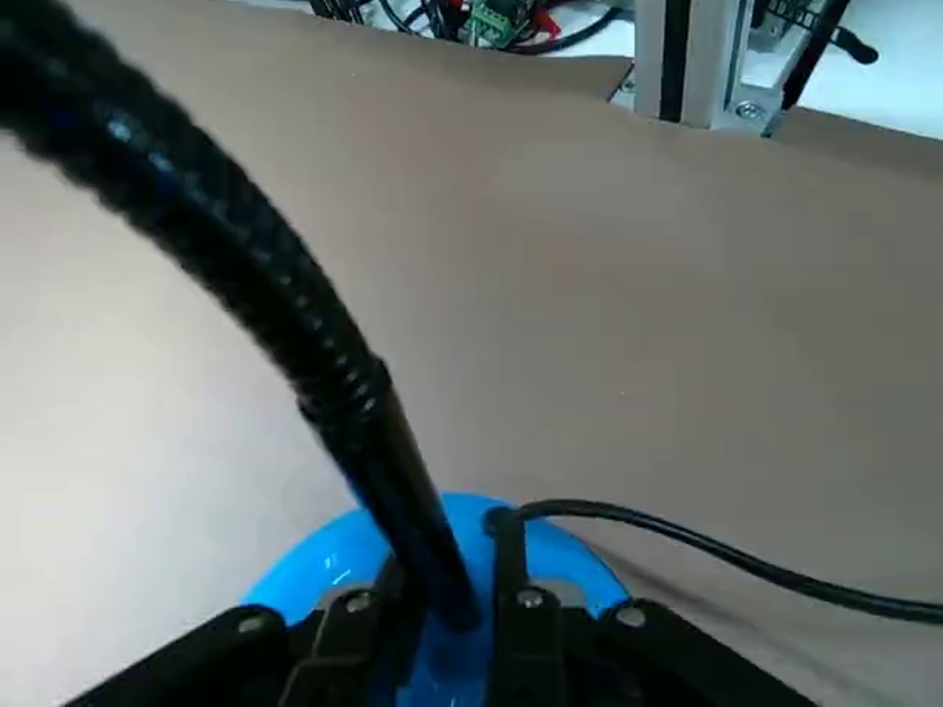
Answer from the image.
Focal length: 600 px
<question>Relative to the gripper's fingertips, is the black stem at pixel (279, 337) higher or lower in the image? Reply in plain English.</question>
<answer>In the image, the black stem at pixel (279, 337) appears higher than the gripper's fingertips.</answer>
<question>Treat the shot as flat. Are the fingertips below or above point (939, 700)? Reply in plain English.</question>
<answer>In the shot, the fingertips are above point (939, 700).</answer>
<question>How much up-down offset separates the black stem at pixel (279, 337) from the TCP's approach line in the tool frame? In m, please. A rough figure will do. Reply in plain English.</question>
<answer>The black stem at pixel (279, 337) is 0.07m up.</answer>
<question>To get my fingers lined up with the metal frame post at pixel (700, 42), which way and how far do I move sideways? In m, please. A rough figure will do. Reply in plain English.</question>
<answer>About 0.09m right.</answer>
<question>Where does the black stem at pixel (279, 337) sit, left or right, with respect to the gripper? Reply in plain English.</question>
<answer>For the black stem at pixel (279, 337), it's left.</answer>
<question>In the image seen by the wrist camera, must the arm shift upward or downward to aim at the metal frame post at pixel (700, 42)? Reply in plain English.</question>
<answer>Shift up.</answer>
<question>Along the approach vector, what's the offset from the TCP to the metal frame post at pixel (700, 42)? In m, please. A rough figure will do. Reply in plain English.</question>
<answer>The metal frame post at pixel (700, 42): 0.11m.</answer>
